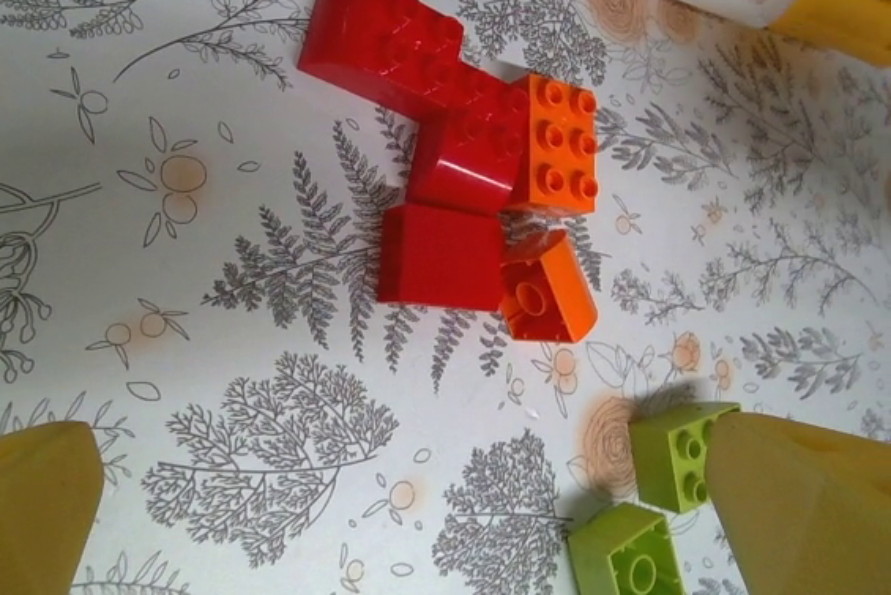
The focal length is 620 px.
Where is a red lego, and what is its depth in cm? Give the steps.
Pixel: (440, 258)
Edges: (381, 251), (501, 261)
Apparent size = √((501 - 381)² + (261 - 251)²) = 120 px
Physical size ≈ 4.1 cm
Depth = focal length × physical size / apparent size = 620 × 4.1 / 120 = 21.2 cm
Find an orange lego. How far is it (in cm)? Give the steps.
Pixel: (555, 183)
Edges: (553, 213), (558, 82)
Apparent size = √((558 - 553)² + (213 - 82)²) = 131 px
Physical size ≈ 4.7 cm
Depth = focal length × physical size / apparent size = 620 × 4.7 / 131 = 22.2 cm
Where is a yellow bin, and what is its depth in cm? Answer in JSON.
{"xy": [844, 10], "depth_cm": 29.6}
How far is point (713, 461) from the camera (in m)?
0.093
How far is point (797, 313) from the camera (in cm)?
31.6
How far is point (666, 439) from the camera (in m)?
0.232
